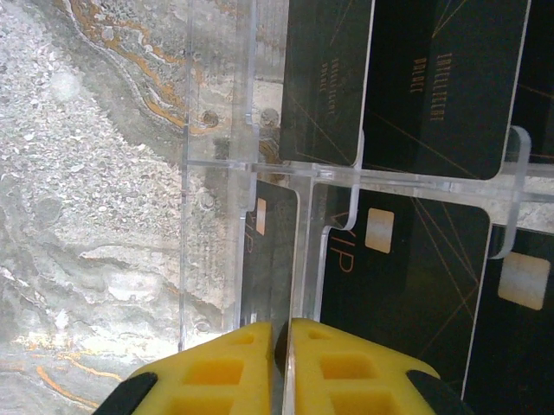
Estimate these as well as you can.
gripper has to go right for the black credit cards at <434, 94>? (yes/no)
yes

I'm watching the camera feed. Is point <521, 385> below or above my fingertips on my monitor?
below

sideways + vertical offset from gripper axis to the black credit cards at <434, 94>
right by 3.5 cm, up by 6.2 cm

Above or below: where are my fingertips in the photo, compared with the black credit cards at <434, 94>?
below

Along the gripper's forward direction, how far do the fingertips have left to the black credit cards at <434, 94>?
1.2 cm

